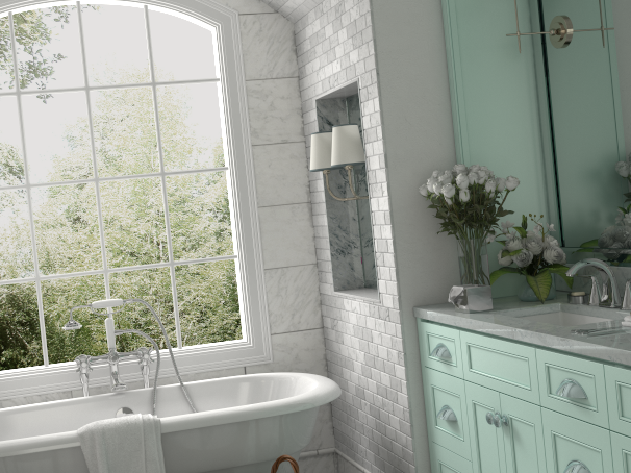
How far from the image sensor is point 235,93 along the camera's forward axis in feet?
17.6

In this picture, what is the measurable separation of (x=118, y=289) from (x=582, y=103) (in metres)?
6.96

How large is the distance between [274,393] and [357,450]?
1.90 ft

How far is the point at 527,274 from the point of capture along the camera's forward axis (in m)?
4.24

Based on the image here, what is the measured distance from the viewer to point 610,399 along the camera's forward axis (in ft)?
9.80

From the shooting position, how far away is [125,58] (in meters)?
10.2

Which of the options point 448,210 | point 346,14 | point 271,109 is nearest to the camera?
point 448,210

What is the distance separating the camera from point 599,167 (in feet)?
13.6

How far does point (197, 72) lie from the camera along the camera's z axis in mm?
10420

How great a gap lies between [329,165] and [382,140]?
67cm

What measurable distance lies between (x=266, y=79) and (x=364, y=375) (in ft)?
5.95

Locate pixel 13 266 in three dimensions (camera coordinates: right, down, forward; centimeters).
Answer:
(-329, 32, 983)

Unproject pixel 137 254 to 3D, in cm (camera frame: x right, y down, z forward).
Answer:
(-199, 21, 1024)

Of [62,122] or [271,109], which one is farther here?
[62,122]

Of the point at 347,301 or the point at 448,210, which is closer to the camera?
the point at 448,210

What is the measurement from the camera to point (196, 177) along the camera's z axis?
411 inches

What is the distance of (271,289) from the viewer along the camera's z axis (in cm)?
543

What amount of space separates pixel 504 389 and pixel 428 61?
5.31 ft

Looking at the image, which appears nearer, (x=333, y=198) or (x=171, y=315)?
(x=333, y=198)

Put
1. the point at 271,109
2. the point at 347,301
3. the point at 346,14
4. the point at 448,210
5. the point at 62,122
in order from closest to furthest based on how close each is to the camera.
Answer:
the point at 448,210, the point at 346,14, the point at 347,301, the point at 271,109, the point at 62,122

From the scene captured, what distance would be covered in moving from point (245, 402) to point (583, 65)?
2453 mm

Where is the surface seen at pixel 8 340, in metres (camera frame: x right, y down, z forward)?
(-3.33, 1.13, 9.82)

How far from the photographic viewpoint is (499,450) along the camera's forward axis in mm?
3736
